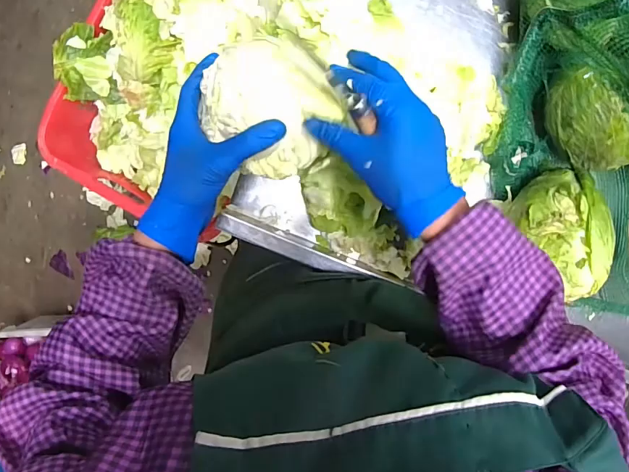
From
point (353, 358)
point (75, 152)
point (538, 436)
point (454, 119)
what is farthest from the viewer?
point (75, 152)

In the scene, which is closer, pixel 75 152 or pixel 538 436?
pixel 538 436

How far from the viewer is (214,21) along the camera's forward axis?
2.242ft

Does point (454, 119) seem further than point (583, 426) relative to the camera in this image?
Yes

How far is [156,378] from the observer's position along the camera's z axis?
41.3cm

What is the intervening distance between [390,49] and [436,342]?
31.5 centimetres

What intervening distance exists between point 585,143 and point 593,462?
0.376 metres

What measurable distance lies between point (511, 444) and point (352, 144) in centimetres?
24.3

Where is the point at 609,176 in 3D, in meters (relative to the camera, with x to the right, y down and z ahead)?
(0.411, -0.077, 0.513)

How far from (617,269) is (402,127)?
0.407m

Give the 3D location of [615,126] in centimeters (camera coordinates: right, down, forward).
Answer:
(33.9, -11.7, 40.3)

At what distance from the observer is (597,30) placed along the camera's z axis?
355 mm

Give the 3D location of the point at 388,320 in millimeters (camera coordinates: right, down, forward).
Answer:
(64, 72, 375)

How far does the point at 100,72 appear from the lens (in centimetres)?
71.4

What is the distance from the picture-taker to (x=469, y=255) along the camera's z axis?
1.040ft

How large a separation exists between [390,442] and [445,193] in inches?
8.19

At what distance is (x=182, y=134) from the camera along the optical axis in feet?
1.229

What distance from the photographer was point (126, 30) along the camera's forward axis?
25.40 inches

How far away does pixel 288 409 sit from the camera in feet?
0.687

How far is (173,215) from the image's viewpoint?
0.355 metres

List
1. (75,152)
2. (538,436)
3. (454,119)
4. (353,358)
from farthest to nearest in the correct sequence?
1. (75,152)
2. (454,119)
3. (353,358)
4. (538,436)

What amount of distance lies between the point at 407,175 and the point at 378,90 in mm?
69
